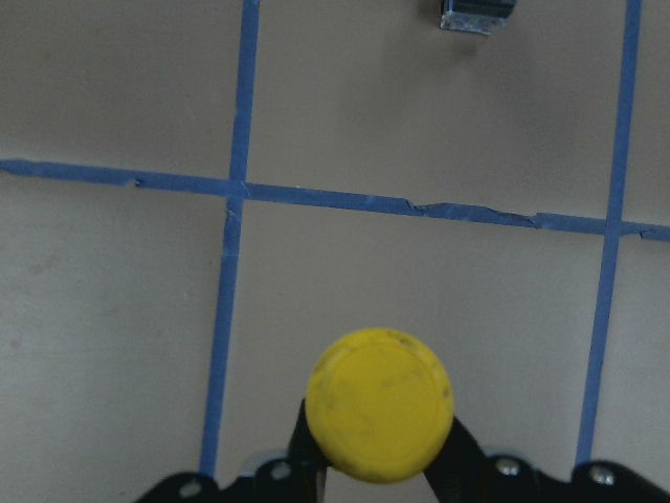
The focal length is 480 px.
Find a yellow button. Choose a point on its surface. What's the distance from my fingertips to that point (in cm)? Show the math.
Where the fingertips would meet: at (373, 430), depth ≈ 16.0 cm
Yellow button: at (380, 397), depth ≈ 12.7 cm
Ahead = object depth − fingertip depth = 12.7 − 16.0 = -3.3 cm
Right of the fingertips ≈ -0.1 cm
Down from the fingertips ≈ -2.1 cm
Straight-line distance = √(ahead² + right² + down²) = √((-3.3)² + (-0.1)² + (-2.1)²) = 3.9 cm
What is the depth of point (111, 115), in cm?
28.2
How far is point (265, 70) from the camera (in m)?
0.288
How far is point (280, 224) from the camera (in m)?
0.293
